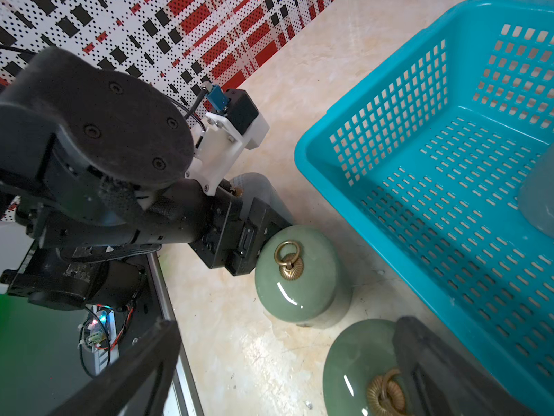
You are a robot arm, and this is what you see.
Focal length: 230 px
<question>How far is the point at [147, 222] from me, looking through this camera?</question>
<answer>6.9 inches</answer>
<question>Please tell me the depth of the point at [471, 279] as seen from the camera.</question>
<answer>8.8 inches</answer>
<question>What's the distance from my viewpoint to the point at [108, 24]?</question>
<answer>16.9 inches</answer>
<question>Find the real distance, not the image one, between the point at [108, 24] and the point at [18, 388].</question>
<answer>23.4 inches</answer>
